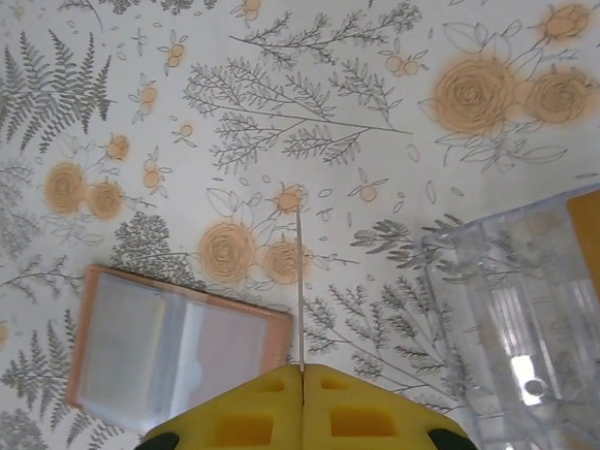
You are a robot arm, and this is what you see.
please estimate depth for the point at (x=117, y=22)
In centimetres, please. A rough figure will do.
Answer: 30 centimetres
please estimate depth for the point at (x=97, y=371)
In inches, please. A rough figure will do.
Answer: 11 inches
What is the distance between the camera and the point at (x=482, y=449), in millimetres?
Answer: 209 millimetres
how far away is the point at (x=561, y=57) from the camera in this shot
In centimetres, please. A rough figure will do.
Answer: 21 centimetres
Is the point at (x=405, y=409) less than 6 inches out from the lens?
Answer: yes
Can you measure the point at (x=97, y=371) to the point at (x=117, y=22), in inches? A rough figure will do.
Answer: 10 inches
